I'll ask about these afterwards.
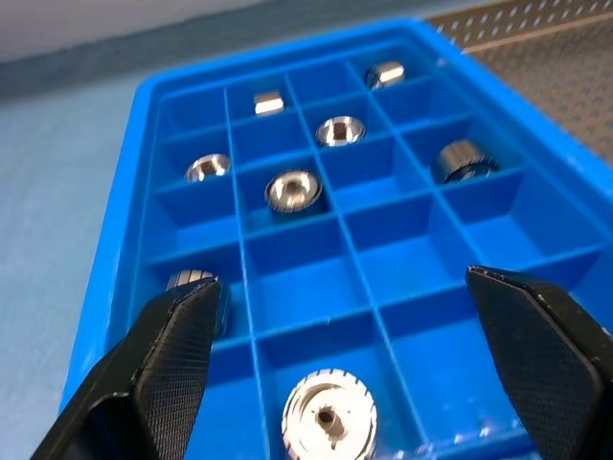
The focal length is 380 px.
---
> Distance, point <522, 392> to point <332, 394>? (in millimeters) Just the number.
79
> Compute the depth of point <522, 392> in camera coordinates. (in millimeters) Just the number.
80
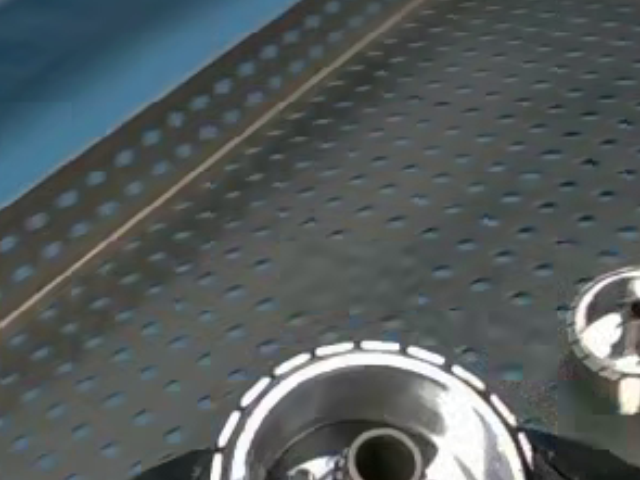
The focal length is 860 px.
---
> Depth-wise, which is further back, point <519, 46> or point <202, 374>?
point <519, 46>
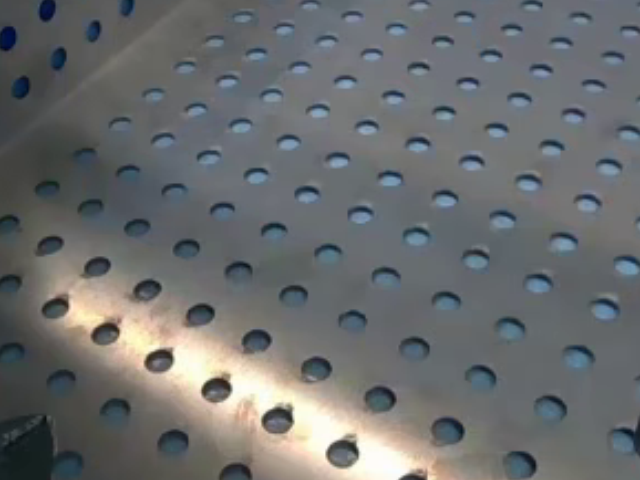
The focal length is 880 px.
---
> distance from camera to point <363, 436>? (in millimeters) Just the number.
182
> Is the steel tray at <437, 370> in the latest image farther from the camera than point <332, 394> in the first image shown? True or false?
True
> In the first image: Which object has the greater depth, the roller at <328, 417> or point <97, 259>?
point <97, 259>
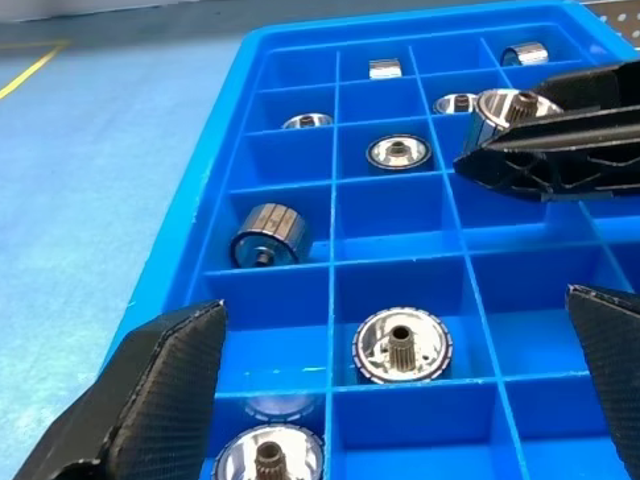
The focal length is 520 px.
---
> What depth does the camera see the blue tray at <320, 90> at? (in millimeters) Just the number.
319
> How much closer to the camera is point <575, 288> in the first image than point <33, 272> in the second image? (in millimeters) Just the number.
140
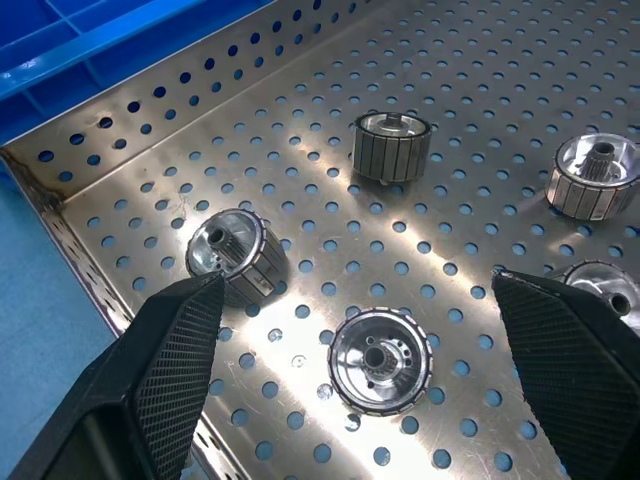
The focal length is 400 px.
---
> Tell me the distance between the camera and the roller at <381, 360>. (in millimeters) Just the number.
142
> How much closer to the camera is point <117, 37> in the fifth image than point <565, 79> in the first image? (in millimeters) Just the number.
116
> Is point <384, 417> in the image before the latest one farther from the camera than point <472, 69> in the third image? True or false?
False
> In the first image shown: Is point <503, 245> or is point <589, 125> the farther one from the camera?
point <589, 125>
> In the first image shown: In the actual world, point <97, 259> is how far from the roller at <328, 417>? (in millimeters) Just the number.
121
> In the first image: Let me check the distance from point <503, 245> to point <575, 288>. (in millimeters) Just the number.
40
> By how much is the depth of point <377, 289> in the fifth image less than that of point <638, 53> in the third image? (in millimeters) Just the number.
90
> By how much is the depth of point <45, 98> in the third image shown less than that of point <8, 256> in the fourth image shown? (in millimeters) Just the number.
51
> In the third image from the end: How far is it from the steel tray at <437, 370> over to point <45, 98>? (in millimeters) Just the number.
139
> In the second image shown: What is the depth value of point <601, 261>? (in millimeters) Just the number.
289
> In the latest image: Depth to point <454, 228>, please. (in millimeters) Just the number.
197
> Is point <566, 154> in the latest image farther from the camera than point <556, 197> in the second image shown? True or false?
False
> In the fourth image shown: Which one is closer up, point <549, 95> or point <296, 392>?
point <296, 392>
